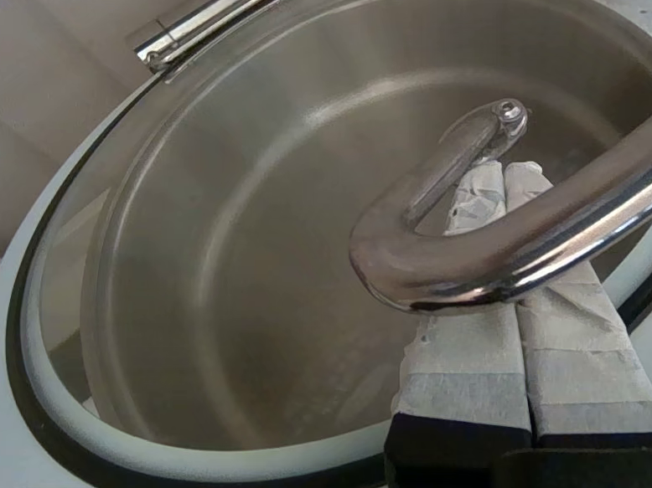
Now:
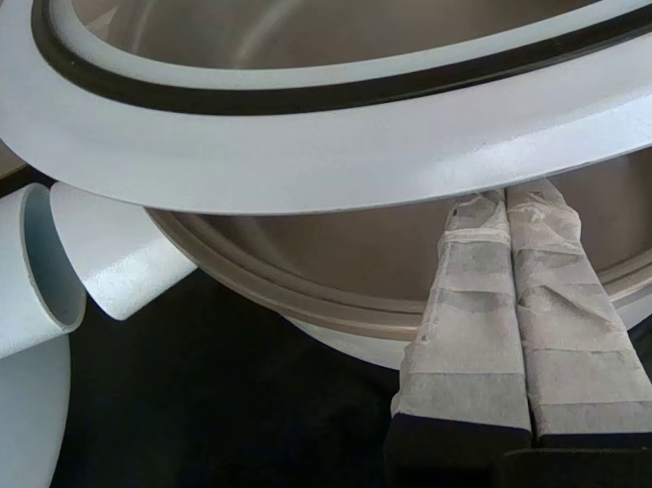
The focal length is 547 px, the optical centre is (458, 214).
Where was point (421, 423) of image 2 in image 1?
on the gripper
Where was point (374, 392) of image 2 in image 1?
out of view
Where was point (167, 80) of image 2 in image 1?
[127, 464]
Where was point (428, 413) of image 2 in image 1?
on the gripper
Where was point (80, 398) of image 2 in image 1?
out of view
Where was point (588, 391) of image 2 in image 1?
on the gripper
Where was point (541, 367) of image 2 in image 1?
on the gripper
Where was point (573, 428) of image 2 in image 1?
on the gripper
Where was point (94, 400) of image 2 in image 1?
out of view
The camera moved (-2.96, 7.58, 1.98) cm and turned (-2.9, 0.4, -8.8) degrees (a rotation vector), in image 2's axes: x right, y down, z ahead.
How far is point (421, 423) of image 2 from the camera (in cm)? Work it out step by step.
Same point in image 1: it moves with the camera, so can't triangulate
Depth ≈ 7.4 cm
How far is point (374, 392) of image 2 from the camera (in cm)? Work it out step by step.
Same point in image 1: out of view, so can't triangulate
Depth ≈ 28.1 cm
